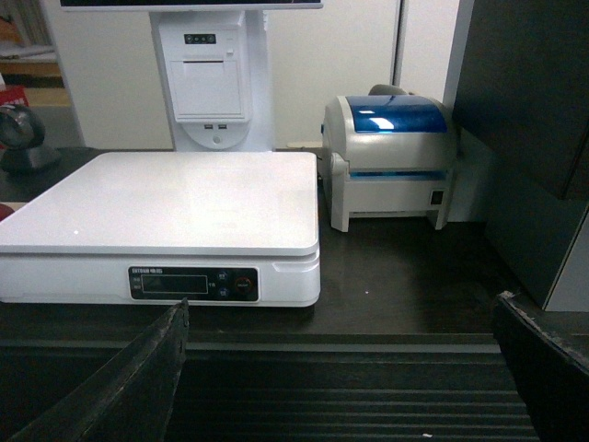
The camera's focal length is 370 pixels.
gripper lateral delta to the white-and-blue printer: 3.9 inches right
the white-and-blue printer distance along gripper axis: 16.0 inches
